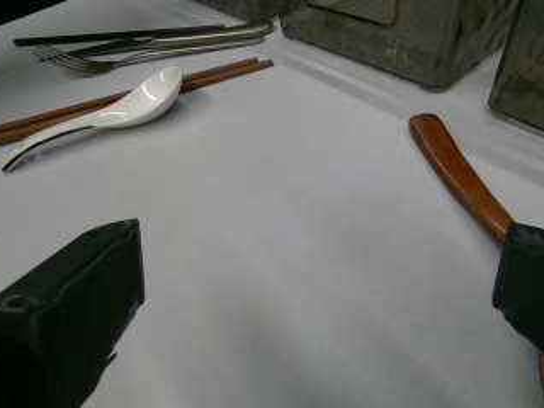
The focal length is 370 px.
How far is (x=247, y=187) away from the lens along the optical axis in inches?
7.64

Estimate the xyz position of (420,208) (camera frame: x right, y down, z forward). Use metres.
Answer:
(0.067, 0.002, 0.164)

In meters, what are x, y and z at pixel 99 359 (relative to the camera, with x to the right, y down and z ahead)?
(-0.032, 0.029, 0.068)

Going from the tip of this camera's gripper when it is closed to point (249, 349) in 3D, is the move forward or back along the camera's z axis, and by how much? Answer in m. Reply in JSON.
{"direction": "forward", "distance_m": 0.026}

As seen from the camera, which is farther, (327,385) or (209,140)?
(209,140)

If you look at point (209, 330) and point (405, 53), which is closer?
point (209, 330)

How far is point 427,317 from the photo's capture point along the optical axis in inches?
5.23

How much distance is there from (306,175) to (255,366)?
0.10 m

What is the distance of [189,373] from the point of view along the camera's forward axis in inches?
5.40

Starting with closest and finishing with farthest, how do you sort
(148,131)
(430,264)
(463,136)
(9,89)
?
1. (430,264)
2. (463,136)
3. (148,131)
4. (9,89)

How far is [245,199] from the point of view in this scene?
18.9cm

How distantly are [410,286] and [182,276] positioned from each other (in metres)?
0.10

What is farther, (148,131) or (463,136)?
(148,131)

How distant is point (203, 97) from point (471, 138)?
6.81 inches

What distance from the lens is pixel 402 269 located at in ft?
0.48

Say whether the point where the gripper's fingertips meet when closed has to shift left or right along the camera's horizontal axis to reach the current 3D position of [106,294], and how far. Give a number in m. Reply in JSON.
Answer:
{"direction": "left", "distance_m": 0.042}

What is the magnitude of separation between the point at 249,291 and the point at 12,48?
41.8 cm

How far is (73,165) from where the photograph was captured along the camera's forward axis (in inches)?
9.33

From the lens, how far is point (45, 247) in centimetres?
19.4

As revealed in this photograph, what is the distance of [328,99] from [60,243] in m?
0.17

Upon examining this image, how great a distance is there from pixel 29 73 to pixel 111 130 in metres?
0.16

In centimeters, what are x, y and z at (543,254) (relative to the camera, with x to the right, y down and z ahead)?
(5.3, 1.0, 7.0)

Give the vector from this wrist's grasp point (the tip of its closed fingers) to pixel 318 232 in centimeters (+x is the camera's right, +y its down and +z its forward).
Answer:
(1.0, 0.6, 5.5)

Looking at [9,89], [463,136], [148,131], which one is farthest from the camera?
[9,89]

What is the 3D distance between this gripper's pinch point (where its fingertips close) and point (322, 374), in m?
0.06

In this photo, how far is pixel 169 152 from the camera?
0.23 m

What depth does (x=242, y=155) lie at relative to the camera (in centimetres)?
21.2
